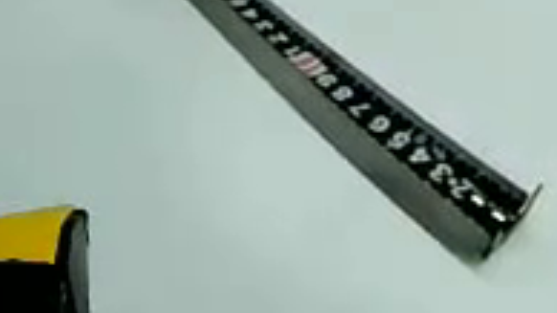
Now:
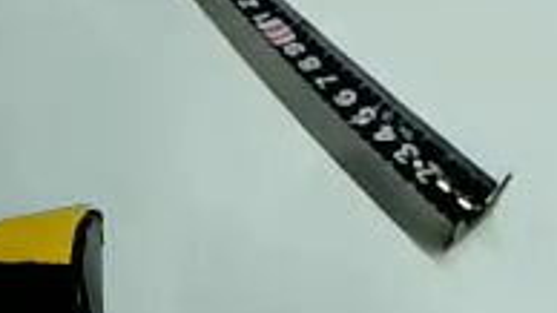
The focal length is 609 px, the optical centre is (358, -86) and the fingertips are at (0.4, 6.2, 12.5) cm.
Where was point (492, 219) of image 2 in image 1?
[525, 229]
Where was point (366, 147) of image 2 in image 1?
[403, 168]
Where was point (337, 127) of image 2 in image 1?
[374, 151]
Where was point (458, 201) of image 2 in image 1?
[492, 214]
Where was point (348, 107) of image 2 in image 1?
[383, 132]
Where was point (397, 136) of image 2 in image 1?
[431, 157]
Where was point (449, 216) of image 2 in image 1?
[486, 228]
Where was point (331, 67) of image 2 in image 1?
[363, 95]
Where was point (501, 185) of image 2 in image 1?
[531, 196]
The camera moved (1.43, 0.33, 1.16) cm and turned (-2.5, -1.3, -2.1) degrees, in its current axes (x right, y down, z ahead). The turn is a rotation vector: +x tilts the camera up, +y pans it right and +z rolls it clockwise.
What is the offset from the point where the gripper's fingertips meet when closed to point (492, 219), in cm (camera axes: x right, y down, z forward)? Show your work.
In image 1: (525, 229)
Lens distortion: too large to triangulate
Depth by eye ≈ 18.2 cm
Right of the camera ≈ 4.5 cm
Down from the camera ≈ 10.2 cm
From the fingertips = (right, down, depth) - fingertips = (4.5, 10.2, 18.2) - (0.4, 6.2, 12.5) = (4.1, 4.0, 5.7) cm
Is that point where the fingertips would close? no
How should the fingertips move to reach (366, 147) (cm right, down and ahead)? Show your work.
In image 1: (403, 168)
Lens distortion: significant, but it mostly cancels in the depth
Corrected for the turn = (403, 168) rotated by (2.5, 1.3, 2.1) degrees = (407, 139)
Shift in x = 407 - 366 = 41 px
Pixels from centre = 407 - 358 = 49 px
Depth = (focal length · move right - pixels from centre · move ahead) / shift = (609 · 1.43 - 49 · 1.16) / 41 = (870.87 - 56.84) / 41 = 814.03 / 41 = 19.9 cm
Right of the camera ≈ 0.3 cm
Down from the camera ≈ 8.0 cm
From the fingertips = (right, down, depth) - fingertips = (0.3, 8.0, 19.9) - (0.4, 6.2, 12.5) = (-0.1, 1.8, 7.4) cm
Is that point where the fingertips would close? no
